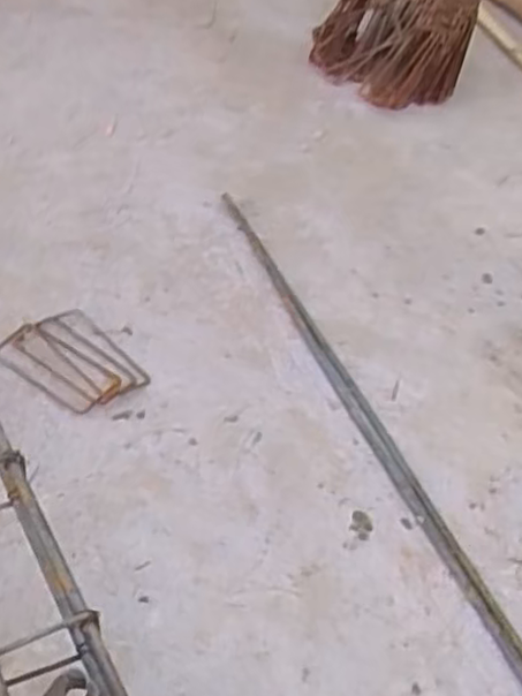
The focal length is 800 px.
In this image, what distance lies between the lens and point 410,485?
3.025 ft

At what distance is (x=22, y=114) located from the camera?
1.466 m

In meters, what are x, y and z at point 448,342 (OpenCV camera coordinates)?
(0.257, -0.004, 1.131)

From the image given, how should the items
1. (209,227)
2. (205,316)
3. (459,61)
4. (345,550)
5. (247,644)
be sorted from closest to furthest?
(247,644) < (345,550) < (205,316) < (209,227) < (459,61)

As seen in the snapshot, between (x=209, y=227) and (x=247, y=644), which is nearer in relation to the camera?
(x=247, y=644)

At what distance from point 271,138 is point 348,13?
0.317 m

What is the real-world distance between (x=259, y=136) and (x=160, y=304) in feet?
1.629

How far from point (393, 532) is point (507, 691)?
19.3 centimetres

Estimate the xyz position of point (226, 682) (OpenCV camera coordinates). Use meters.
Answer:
(-0.032, 0.316, 0.730)

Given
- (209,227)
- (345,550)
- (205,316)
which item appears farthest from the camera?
(209,227)

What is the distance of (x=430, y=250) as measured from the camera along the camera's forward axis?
128.4 cm

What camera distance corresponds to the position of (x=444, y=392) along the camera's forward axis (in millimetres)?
1050

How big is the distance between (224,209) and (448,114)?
0.521m

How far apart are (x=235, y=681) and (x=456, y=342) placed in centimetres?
59.2

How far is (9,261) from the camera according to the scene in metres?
1.196

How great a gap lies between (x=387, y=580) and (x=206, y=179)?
747mm

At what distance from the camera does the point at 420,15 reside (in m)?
1.537

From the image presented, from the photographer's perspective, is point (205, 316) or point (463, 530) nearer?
point (463, 530)

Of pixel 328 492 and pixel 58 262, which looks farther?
pixel 58 262

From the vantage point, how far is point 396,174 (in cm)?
142.4

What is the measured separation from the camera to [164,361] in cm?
102.7

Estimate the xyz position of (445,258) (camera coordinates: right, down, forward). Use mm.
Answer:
(279, -132, 1266)

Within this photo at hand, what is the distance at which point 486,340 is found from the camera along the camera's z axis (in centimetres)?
114.1
